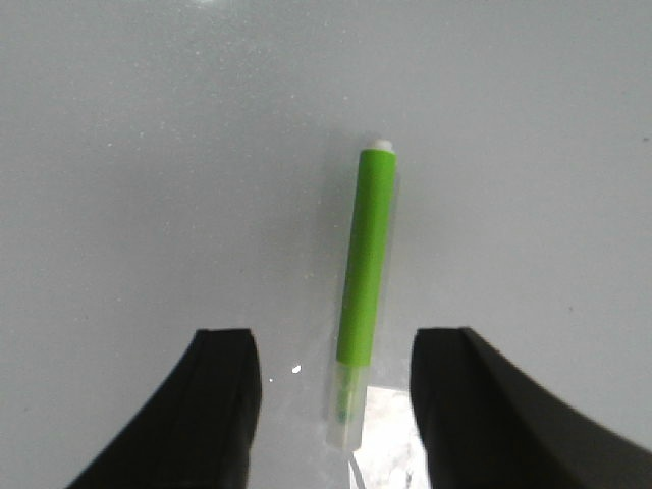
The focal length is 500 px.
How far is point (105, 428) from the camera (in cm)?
22.3
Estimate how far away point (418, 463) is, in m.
0.221
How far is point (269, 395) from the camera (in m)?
0.223
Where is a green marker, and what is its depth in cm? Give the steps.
Pixel: (377, 168)
Edge pixels: (343, 449), (380, 139)
Apparent size = √((380 − 343)² + (449 − 139)²) = 312 px
Real size ≈ 13.8 cm
Distance = focal length × real size ÷ apparent size = 500 × 13.8 ÷ 312 = 22.1 cm
